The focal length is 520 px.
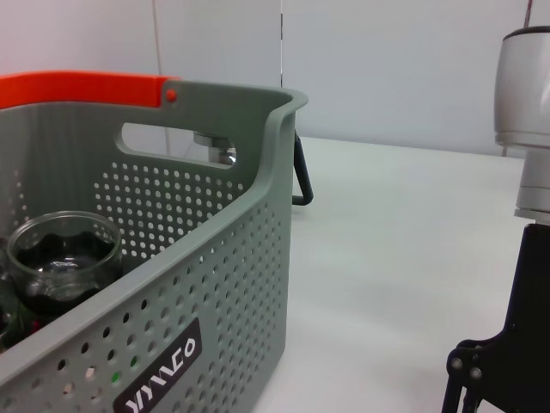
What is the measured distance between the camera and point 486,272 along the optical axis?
1.657ft

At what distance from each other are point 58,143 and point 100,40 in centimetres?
12.7

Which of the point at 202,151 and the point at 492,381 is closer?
the point at 492,381

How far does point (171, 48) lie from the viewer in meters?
0.619

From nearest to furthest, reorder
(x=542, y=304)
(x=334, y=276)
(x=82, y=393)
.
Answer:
1. (x=82, y=393)
2. (x=542, y=304)
3. (x=334, y=276)

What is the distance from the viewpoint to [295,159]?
590mm

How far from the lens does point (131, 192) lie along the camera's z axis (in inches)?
17.51

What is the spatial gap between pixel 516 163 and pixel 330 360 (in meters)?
0.568

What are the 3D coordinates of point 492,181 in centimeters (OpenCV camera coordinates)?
(31.2, -3.9, 73.7)

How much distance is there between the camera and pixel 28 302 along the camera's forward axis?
0.352 metres

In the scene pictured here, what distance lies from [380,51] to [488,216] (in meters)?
0.370

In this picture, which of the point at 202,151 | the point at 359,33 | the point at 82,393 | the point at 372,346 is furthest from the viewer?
the point at 359,33

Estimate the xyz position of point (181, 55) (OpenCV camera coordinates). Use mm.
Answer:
(-107, -187, 640)

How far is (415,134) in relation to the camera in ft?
2.937

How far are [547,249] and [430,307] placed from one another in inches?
8.55

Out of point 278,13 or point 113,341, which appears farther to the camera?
point 278,13

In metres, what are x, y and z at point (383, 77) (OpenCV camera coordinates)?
(0.191, -0.220, 0.881)

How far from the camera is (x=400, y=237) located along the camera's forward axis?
22.65 inches

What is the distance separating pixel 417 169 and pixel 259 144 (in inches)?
18.51

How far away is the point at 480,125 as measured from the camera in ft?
2.790

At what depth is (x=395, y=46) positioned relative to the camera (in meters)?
0.856

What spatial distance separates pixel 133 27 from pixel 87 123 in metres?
0.165

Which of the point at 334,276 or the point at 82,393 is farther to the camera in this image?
the point at 334,276
